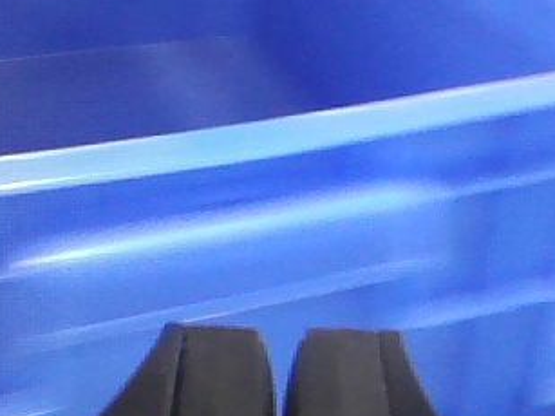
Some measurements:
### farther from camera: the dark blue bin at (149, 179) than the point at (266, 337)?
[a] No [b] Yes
a

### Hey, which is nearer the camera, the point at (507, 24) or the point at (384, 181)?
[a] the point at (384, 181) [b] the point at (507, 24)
a

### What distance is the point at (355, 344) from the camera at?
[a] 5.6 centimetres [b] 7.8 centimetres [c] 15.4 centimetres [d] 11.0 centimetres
d

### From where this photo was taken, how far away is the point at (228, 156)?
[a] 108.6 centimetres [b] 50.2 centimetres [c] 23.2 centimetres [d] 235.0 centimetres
c

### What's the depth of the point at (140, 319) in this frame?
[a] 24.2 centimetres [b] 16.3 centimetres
a

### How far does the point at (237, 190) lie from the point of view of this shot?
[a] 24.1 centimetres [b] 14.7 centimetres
a

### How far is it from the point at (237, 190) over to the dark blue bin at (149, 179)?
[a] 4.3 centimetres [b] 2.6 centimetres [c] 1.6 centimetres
b

